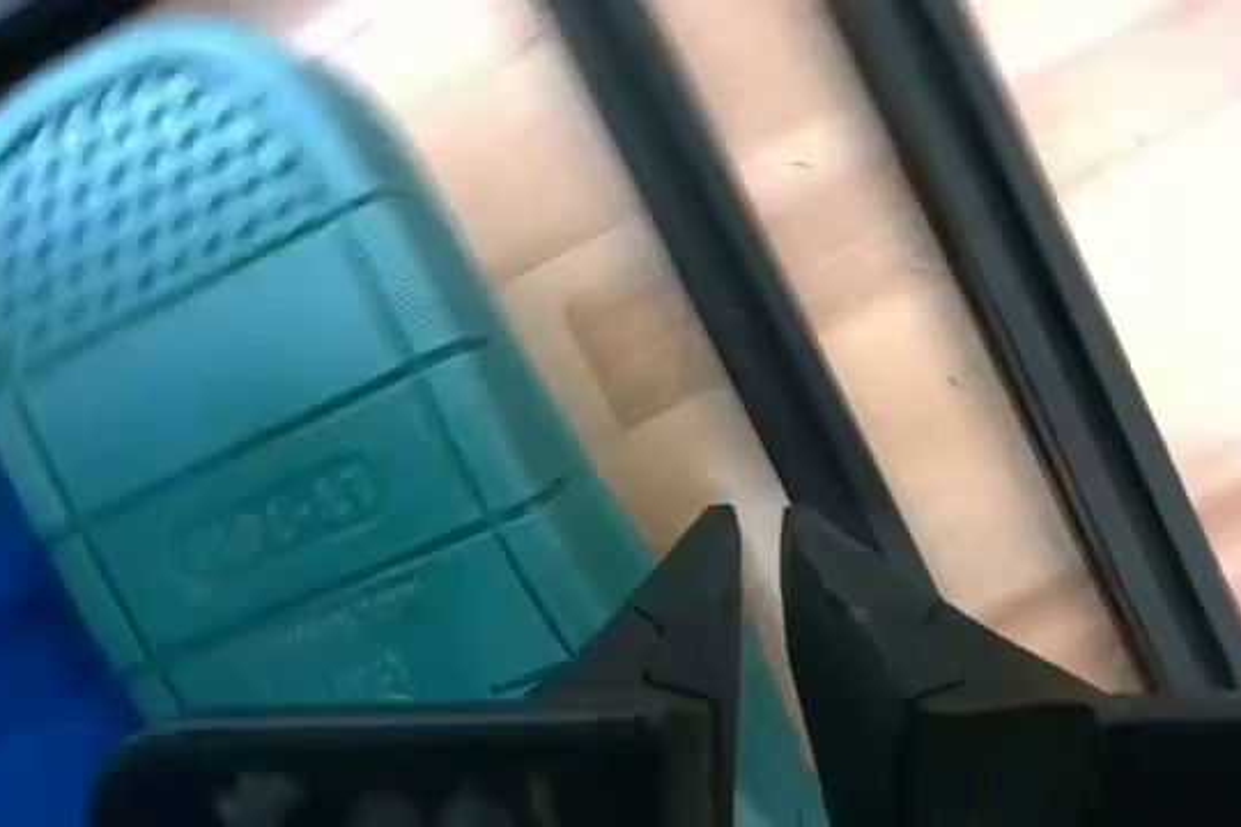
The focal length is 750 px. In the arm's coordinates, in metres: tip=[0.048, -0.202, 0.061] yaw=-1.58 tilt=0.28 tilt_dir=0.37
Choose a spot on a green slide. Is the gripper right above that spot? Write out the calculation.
Green slide: pixel (322, 513)
Where the gripper would land: (784, 467)
Gap right in the image ≈ -0.072 m
Gap up in the image ≈ 0.001 m
Image right, in the arm's axes = (cos(yaw), sin(yaw)) = (cos(-1.58), sin(-1.58)) = (-0.009, -1.000)
Image up, in the arm's axes = (-sin(yaw), cos(yaw)) = (1.000, -0.009)
Move = gap right × image right + gap up × image up = -0.072 × (-0.009, -1.000) + 0.001 × (1.000, -0.009) = (0.002, 0.072) m
New position = tip + move = (0.048, -0.202) + (0.002, 0.072) = (0.050, -0.130) m
Length of the move = √(0.002² + 0.072²) = 0.072 m
Lined up (within 0.02 m)? 0.072 ≥ 0.02, so no
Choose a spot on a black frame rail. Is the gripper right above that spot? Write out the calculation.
Black frame rail: pixel (915, 42)
Where the gripper would land: (784, 467)
Gap right in the image ≈ 0.025 m
Gap up in the image ≈ 0.088 m
Image right, in the arm's axes = (cos(yaw), sin(yaw)) = (cos(-1.58), sin(-1.58)) = (-0.009, -1.000)
Image up, in the arm's axes = (-sin(yaw), cos(yaw)) = (1.000, -0.009)
Move = gap right × image right + gap up × image up = 0.025 × (-0.009, -1.000) + 0.088 × (1.000, -0.009) = (0.088, -0.026) m
New position = tip + move = (0.048, -0.202) + (0.088, -0.026) = (0.136, -0.228) m
Length of the move = √(0.088² + (-0.026)²) = 0.092 m
Lined up (within 0.02 m)? 0.092 ≥ 0.02, so no
